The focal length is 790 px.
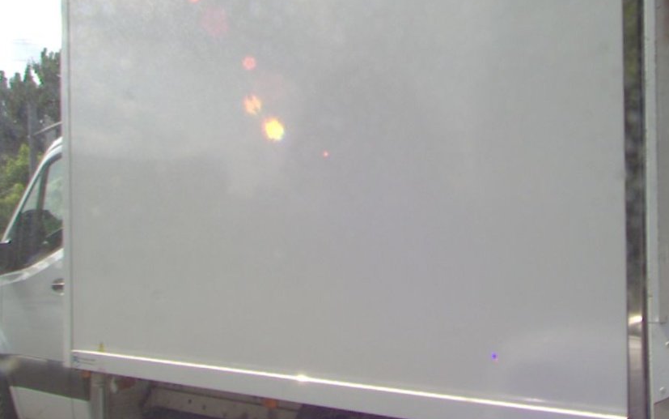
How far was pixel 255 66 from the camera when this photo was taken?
3480 millimetres

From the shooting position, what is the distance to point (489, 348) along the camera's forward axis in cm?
260

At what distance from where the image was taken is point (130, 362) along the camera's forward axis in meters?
4.10

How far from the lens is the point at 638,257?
2.64 meters

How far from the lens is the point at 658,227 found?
2.75m

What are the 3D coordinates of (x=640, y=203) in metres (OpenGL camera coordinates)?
(1.06, 0.02, -2.67)

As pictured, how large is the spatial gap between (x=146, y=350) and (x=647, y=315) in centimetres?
242

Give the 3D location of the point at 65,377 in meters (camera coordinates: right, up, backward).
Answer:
(-1.49, -0.90, -4.54)

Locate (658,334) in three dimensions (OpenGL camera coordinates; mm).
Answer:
(1161, -427, -2734)

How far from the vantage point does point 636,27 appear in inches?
100

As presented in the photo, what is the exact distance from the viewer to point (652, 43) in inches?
105

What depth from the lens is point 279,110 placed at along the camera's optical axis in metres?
3.37

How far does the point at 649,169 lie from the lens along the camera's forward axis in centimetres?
273
